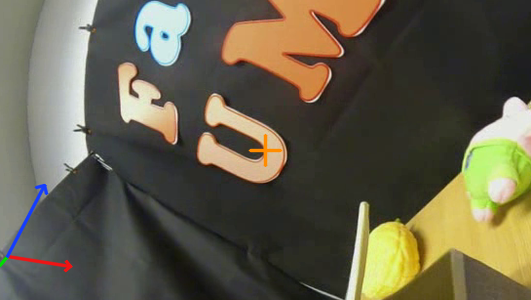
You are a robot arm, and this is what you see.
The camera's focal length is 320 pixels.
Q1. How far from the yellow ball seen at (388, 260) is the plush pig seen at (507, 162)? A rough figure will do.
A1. approx. 32cm

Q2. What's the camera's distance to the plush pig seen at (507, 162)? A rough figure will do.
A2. approx. 32cm

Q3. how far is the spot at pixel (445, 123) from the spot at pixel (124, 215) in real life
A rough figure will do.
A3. approx. 118cm

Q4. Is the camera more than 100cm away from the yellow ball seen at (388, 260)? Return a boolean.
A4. false

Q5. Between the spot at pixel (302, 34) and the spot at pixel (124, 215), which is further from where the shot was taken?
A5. the spot at pixel (124, 215)

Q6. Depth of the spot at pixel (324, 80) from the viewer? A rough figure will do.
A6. approx. 75cm

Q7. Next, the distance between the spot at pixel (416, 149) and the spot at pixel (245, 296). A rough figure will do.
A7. approx. 80cm

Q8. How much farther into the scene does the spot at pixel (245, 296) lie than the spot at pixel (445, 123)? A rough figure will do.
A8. approx. 35cm

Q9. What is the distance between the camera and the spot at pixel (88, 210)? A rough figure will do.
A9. approx. 120cm

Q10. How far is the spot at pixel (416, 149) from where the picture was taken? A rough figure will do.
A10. approx. 72cm

